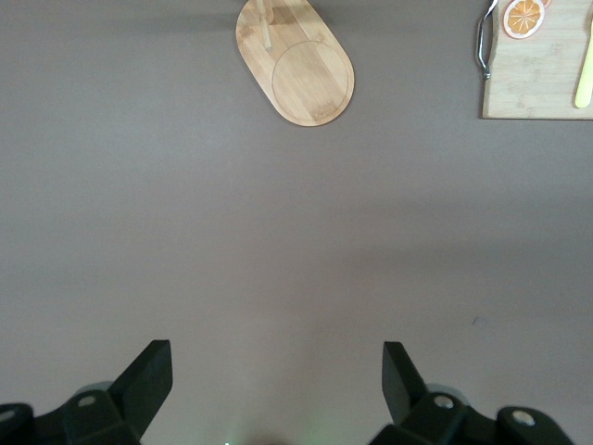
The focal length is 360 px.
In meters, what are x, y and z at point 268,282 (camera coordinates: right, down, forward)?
(-0.055, 0.098, 0.633)

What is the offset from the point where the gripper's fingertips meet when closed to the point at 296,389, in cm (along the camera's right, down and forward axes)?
(0.4, 24.4, 50.7)

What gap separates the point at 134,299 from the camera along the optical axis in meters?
0.64

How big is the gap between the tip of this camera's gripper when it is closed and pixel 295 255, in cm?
46.0

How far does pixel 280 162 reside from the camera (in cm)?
59.7

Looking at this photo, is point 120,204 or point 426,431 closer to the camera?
point 426,431

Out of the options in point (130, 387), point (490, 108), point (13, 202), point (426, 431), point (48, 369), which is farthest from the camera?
point (48, 369)

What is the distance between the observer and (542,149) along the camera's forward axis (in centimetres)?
59.1

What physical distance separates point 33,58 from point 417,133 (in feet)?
2.06

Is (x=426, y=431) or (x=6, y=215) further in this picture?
(x=6, y=215)

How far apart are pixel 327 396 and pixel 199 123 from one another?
54.0cm

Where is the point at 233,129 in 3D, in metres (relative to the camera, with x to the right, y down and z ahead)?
(-0.109, -0.159, 0.588)

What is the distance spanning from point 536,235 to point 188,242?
60.2 centimetres

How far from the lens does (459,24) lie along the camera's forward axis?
1.829 ft

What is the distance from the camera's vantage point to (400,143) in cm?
59.0

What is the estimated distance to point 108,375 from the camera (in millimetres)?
668

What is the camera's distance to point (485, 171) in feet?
1.96

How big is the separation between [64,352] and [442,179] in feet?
2.45

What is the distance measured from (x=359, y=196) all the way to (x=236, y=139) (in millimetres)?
224

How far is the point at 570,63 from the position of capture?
551 mm

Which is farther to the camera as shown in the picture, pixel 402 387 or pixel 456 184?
pixel 456 184

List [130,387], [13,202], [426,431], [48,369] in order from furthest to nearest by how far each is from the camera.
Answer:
1. [48,369]
2. [13,202]
3. [130,387]
4. [426,431]

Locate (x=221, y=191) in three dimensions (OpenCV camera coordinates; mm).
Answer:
(-131, -59, 606)

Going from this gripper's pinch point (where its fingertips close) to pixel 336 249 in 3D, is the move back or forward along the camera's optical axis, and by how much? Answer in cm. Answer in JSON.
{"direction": "forward", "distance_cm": 45.8}

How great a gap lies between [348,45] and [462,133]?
23.4 cm

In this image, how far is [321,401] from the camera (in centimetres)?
67.5

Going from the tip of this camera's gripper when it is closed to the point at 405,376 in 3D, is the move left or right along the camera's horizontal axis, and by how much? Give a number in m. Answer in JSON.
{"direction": "right", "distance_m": 0.046}
